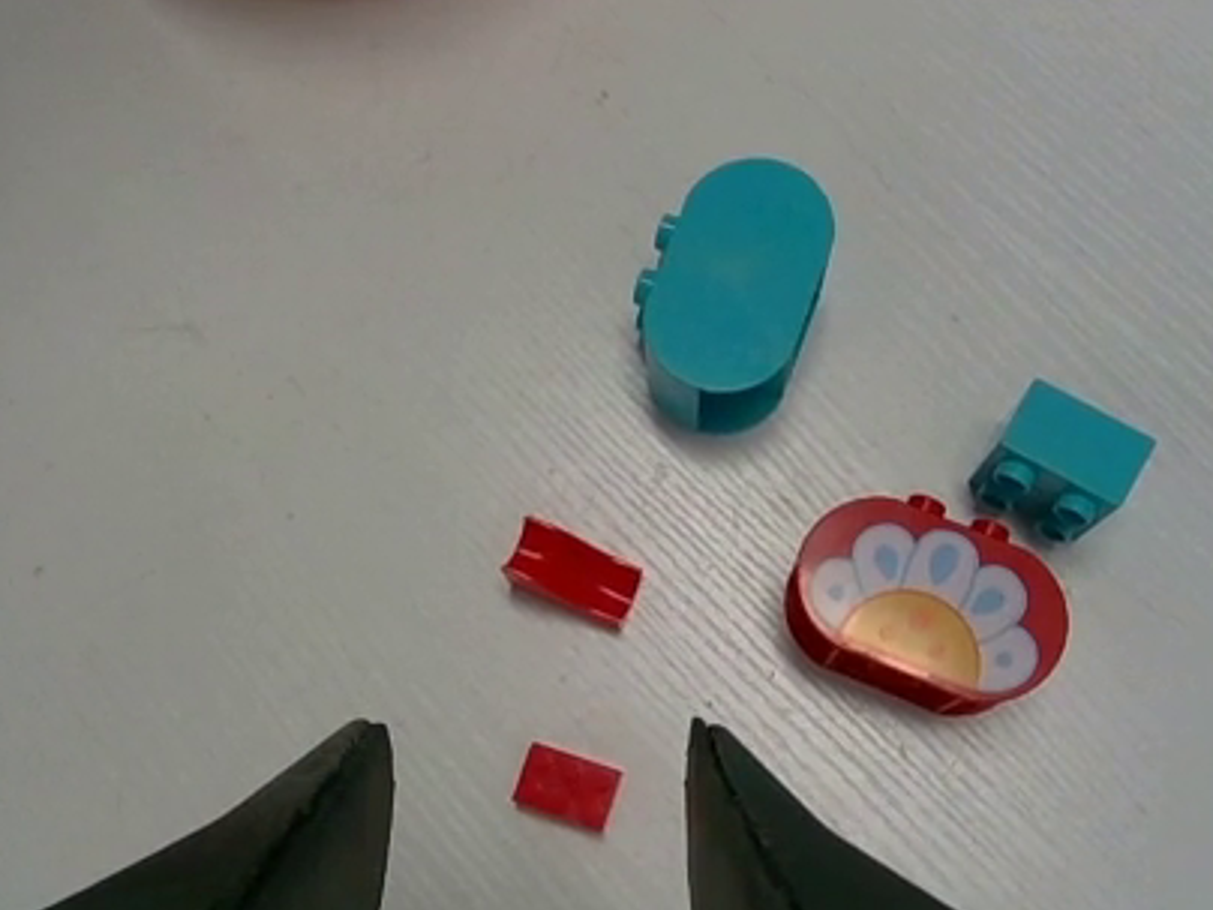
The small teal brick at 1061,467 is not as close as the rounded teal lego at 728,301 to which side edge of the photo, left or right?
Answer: Left
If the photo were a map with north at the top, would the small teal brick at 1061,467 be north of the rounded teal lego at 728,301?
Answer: No
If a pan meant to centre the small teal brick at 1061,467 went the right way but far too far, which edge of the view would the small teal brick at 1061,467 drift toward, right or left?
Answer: Left
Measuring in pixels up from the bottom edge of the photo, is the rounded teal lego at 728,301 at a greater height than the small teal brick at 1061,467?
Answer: Yes
